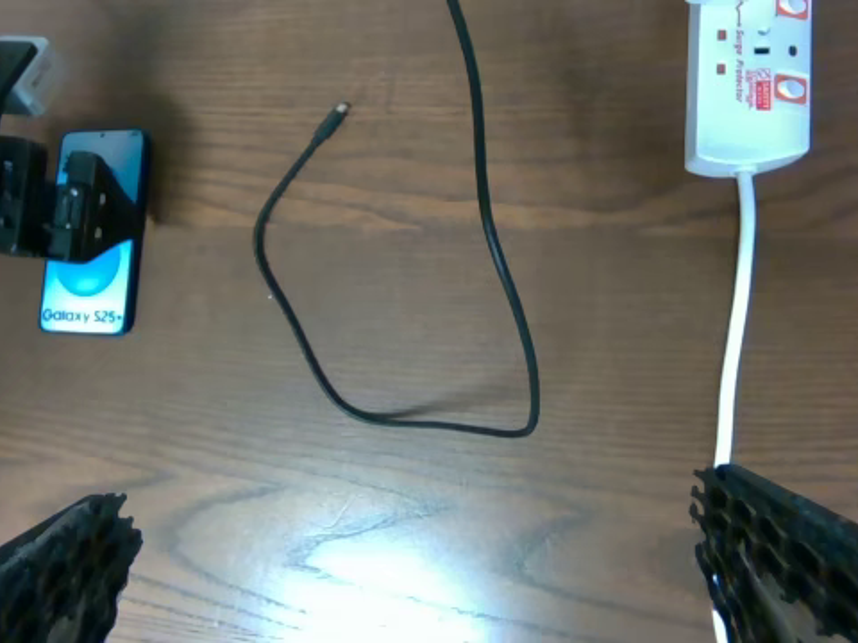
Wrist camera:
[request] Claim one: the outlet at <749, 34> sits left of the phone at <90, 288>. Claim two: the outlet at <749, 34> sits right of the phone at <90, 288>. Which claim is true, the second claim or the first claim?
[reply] the second claim
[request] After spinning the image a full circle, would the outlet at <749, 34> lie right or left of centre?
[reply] right
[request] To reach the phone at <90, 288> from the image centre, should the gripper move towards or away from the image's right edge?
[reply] away from
